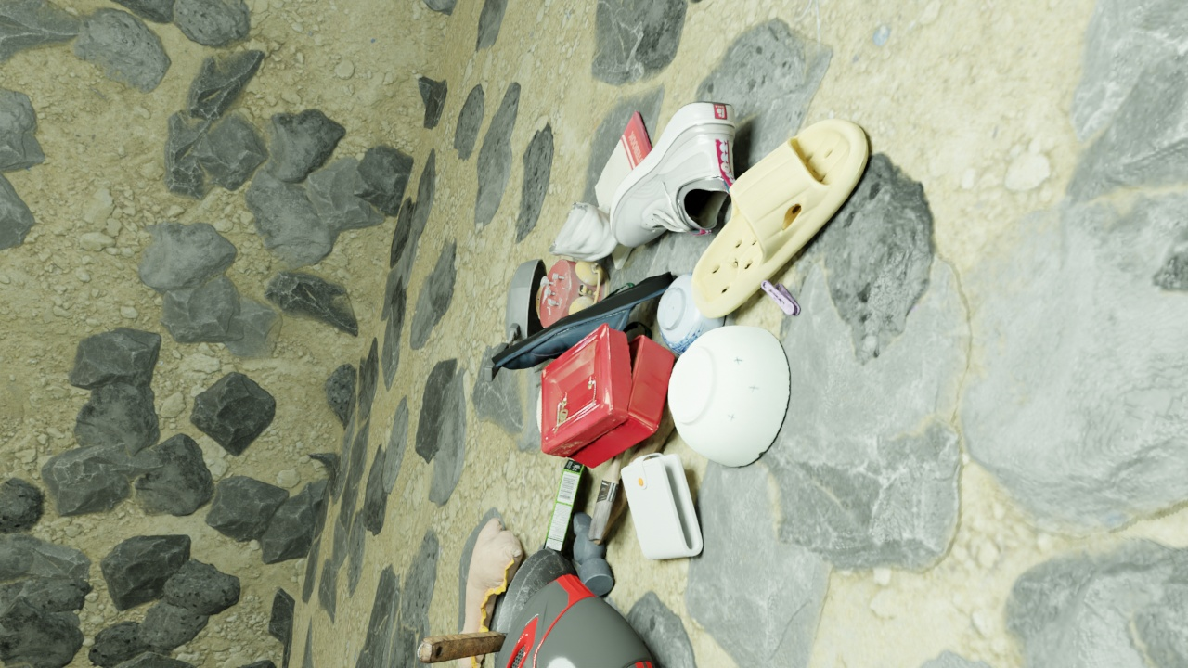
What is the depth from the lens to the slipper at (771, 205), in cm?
89.3
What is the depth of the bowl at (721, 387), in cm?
90.5
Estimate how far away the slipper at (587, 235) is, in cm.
127.5
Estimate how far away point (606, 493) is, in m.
1.060
